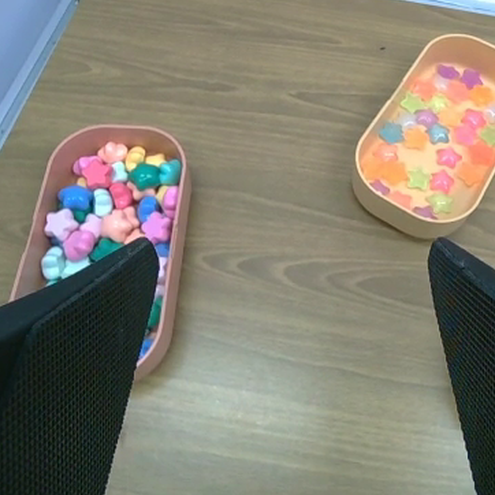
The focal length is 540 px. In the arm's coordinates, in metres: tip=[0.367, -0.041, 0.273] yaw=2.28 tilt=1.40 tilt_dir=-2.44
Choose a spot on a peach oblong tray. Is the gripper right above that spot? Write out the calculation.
Peach oblong tray: at (428, 153)
Spot straight below the gripper: (278, 396)
Offset right in the image: about 0.123 m
Offset up in the image: about 0.197 m
Image right, in the arm's axes = (cos(yaw), sin(yaw)) = (cos(2.28), sin(2.28)) = (-0.651, 0.759)
Image up, in the arm's axes = (-sin(yaw), cos(yaw)) = (-0.759, -0.651)
Move = offset right * image right + offset up * image up = 0.123 * (-0.651, 0.759) + 0.197 * (-0.759, -0.651) = (-0.230, -0.035) m
Goal = tip + move = (0.367, -0.041) + (-0.230, -0.035) = (0.137, -0.076) m
Distance to move = sqrt((-0.230)^2 + (-0.035)^2) = 0.233 m
Lined up (within 0.02 m)? 0.233 >= 0.02, so no
